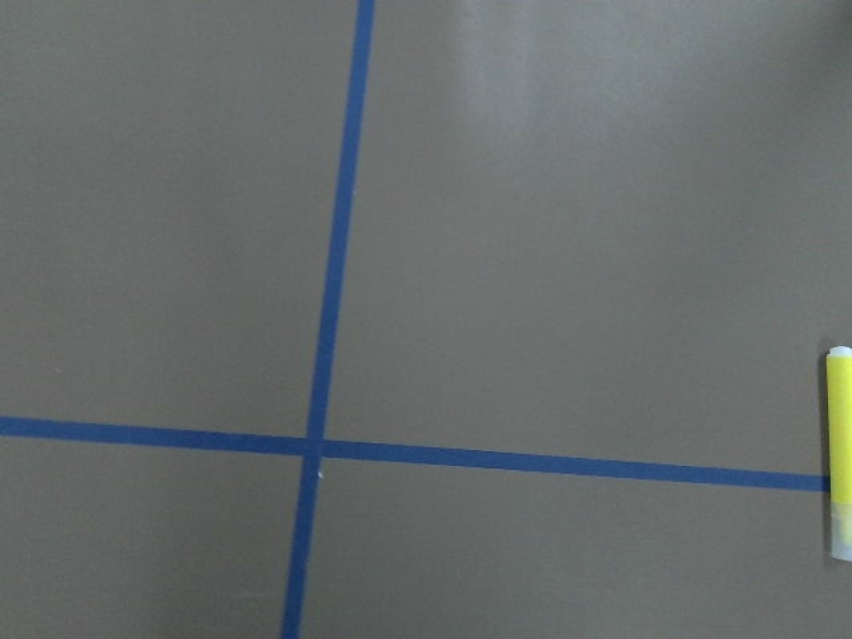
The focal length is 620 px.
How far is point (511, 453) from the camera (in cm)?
37.1
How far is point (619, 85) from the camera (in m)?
0.398
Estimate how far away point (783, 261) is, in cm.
40.8
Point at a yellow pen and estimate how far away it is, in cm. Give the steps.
Location: (839, 453)
Opposite edges: (838, 346), (838, 559)
Span in pixels = 559 - 346 = 213 px
Real span ≈ 13.9 cm
Depth = focal length · real span / span in pixels = 620 · 13.9 / 213 = 40.5 cm
